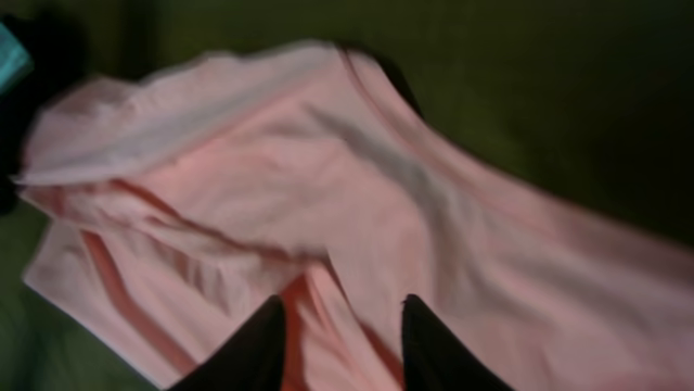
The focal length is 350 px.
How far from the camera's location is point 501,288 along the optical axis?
195 millimetres

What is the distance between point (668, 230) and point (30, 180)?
1.967 ft

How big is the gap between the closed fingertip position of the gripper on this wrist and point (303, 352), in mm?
171

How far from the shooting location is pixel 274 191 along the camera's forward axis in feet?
0.904

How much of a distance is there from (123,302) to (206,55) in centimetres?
25.2

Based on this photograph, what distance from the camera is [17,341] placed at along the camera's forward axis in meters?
0.424

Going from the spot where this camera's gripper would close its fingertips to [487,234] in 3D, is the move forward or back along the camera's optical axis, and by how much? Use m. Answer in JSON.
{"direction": "forward", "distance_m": 0.108}

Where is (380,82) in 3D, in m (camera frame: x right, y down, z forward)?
(0.026, -0.078, 0.247)

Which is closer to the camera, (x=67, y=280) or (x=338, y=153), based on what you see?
(x=338, y=153)

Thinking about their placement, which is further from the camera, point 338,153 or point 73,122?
point 73,122

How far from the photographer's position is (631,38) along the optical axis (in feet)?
0.602

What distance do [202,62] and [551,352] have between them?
35.5 cm

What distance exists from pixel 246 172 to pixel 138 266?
0.148 metres

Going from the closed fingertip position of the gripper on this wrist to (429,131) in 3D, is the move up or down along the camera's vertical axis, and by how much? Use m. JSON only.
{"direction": "up", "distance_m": 0.075}

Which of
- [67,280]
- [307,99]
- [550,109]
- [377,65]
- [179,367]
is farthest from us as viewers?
[67,280]

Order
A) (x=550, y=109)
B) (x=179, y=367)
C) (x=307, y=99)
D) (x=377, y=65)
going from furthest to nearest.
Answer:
(x=179, y=367)
(x=307, y=99)
(x=377, y=65)
(x=550, y=109)

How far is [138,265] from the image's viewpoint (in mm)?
329

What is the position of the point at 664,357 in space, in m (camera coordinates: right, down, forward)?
(0.148, 0.076, 0.161)

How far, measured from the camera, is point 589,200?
0.600 feet

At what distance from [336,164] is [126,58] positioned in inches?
12.43

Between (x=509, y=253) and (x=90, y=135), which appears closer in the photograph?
(x=509, y=253)

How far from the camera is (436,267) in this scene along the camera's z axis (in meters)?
0.213

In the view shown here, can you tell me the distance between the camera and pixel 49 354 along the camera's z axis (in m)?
0.391

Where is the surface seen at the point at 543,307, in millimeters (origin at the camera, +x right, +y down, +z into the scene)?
(106, 60, 185)

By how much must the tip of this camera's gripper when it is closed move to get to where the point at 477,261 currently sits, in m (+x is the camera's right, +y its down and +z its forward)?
(0.078, 0.004, 0.108)

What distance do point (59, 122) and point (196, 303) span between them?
0.308 metres

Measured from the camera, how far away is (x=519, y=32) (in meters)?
0.210
